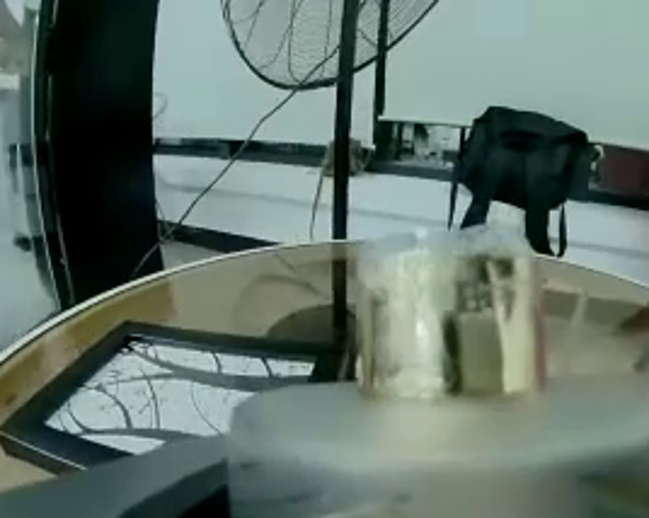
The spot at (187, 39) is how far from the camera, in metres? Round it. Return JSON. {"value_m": 1.92}
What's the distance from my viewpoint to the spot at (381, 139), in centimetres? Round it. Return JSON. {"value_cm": 154}
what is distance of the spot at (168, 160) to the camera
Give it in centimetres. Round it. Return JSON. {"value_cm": 214}
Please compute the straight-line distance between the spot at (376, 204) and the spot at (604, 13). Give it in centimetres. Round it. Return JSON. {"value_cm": 114}
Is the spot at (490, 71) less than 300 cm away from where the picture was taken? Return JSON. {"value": true}
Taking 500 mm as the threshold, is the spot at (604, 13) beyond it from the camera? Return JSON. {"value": true}
